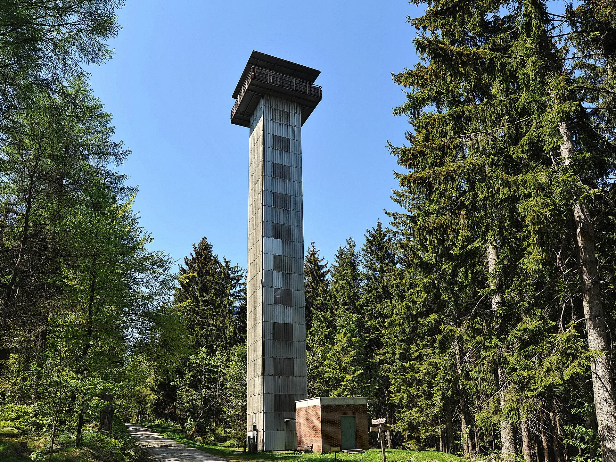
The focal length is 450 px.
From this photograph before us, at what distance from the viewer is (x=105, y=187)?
14.4 metres

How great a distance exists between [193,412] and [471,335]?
31.3 meters

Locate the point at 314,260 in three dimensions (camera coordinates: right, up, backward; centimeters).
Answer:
(75, -341, -5203)

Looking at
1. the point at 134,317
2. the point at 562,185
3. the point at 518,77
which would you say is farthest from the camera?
the point at 134,317

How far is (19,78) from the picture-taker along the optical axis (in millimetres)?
9439

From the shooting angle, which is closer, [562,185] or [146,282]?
[562,185]

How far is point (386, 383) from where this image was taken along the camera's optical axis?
3641 cm

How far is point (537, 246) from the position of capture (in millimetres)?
9310

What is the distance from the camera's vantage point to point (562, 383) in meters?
9.48

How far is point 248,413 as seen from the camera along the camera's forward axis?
30.0 metres

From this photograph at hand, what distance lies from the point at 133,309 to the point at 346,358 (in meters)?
18.5

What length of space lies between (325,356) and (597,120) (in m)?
29.8

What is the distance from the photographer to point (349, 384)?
110ft

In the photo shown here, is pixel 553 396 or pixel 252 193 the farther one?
pixel 252 193

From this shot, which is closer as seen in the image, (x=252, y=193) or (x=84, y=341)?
(x=84, y=341)

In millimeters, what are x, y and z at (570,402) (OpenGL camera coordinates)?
(8696, -5670, -14821)

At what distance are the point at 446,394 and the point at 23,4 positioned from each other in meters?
19.1

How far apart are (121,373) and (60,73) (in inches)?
504

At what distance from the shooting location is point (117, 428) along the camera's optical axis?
19506 mm

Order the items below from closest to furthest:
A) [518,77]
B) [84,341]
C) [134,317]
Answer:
[518,77]
[84,341]
[134,317]

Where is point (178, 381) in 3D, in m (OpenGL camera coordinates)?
(-10.79, -12.54, -37.21)

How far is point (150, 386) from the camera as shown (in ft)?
131

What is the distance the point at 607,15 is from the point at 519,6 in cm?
203
